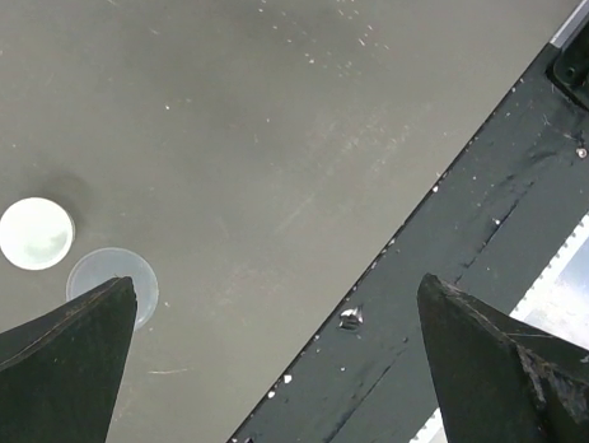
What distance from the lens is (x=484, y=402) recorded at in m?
0.103

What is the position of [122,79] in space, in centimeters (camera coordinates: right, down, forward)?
(-12.2, -10.1, 34.7)

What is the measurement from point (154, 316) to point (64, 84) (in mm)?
176

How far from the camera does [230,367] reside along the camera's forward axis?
0.371 meters

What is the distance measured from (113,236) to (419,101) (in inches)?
9.89

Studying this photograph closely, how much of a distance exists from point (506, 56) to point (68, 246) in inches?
14.09

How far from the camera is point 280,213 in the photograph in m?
0.373

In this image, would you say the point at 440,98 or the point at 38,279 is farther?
the point at 440,98

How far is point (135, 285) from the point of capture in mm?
355

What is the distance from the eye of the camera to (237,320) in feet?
1.215

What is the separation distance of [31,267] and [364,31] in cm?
28.9

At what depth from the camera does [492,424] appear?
0.099 metres

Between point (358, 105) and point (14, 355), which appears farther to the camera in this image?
point (358, 105)

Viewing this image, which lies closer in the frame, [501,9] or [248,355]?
[248,355]

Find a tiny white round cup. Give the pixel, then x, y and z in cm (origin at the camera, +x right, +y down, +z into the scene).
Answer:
(36, 232), at (-16.6, 0.7, 31.0)

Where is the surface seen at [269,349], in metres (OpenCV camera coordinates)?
(-0.020, 0.097, 0.376)

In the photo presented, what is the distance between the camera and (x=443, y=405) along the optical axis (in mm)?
129

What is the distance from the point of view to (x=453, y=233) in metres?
0.397

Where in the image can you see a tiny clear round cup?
(104, 265)
